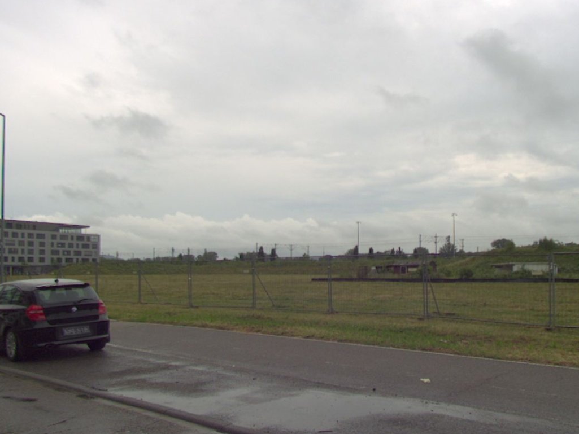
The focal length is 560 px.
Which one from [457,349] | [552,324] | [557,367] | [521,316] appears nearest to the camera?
[557,367]

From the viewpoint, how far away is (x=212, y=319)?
17112 millimetres

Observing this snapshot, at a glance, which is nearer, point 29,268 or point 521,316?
point 521,316

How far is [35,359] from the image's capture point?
1045cm

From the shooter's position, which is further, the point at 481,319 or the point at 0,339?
the point at 481,319

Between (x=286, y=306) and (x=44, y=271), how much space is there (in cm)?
1472

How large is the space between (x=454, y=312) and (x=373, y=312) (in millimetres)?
2681

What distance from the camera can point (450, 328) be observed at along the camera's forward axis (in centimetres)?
1292

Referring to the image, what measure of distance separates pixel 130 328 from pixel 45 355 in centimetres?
475

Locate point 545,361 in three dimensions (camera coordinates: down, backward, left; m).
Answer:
(2.26, -8.77, -4.14)

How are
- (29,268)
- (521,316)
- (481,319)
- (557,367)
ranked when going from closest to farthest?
(557,367) → (481,319) → (521,316) → (29,268)

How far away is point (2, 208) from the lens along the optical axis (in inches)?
1007

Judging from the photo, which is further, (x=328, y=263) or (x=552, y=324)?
(x=328, y=263)

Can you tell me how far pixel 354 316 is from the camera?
17797 millimetres

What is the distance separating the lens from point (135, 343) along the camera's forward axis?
12.3 metres

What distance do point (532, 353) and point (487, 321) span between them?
20.4 ft

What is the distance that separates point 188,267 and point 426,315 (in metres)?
9.91

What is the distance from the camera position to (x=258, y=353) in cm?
1059

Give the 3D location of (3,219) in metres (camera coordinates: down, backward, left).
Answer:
(0.17, -25.46, 12.57)

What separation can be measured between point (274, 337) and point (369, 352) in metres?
3.14

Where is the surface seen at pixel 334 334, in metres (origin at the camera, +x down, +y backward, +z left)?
(2.65, -12.86, -1.04)

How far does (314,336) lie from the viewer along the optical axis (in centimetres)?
1221

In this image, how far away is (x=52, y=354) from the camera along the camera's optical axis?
10.9m
